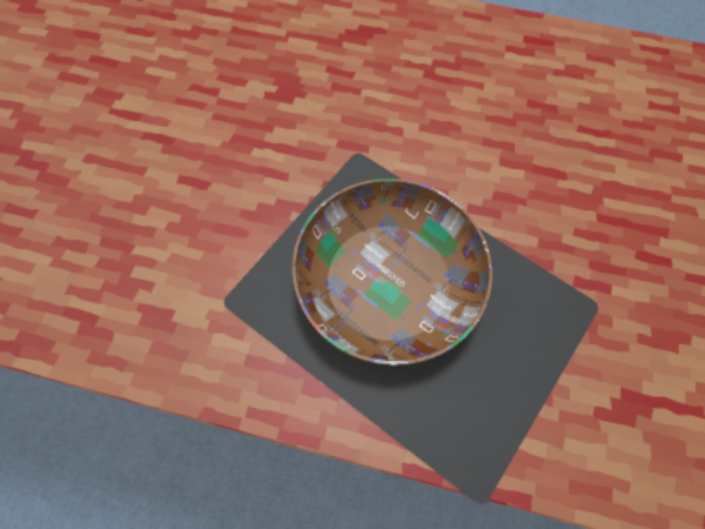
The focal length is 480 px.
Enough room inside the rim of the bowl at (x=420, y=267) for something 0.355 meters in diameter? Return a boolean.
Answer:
False
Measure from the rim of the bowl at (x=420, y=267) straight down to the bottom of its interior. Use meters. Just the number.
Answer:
0.048
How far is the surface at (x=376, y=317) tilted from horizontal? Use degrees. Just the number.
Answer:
0
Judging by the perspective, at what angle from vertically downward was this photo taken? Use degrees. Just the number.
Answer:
22
